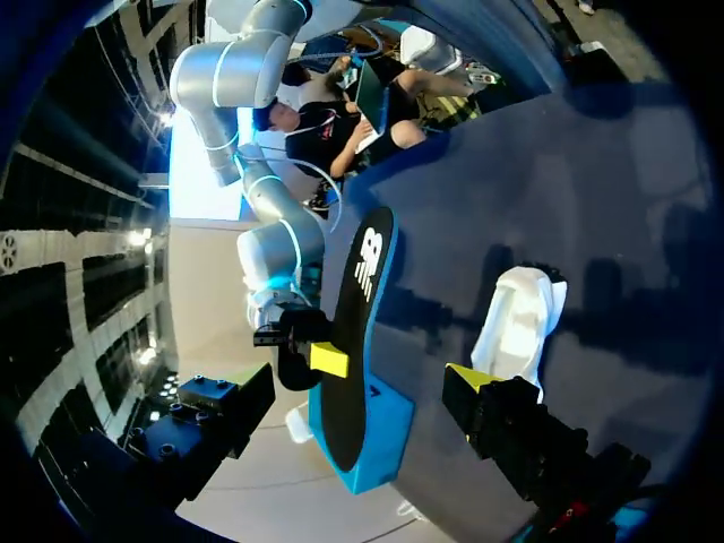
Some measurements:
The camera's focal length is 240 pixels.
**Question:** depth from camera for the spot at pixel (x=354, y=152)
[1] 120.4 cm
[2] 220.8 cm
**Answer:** 1

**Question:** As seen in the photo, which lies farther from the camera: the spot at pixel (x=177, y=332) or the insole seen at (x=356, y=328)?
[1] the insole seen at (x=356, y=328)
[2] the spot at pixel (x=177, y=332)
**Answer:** 2

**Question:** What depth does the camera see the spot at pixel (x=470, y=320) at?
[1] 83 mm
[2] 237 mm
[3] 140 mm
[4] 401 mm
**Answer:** 4

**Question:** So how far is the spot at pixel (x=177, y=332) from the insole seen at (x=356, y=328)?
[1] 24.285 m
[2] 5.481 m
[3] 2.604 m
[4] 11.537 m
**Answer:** 3

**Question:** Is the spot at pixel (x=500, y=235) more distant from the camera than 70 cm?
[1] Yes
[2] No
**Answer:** 2

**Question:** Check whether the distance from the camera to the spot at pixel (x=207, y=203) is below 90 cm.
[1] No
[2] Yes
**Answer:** 1

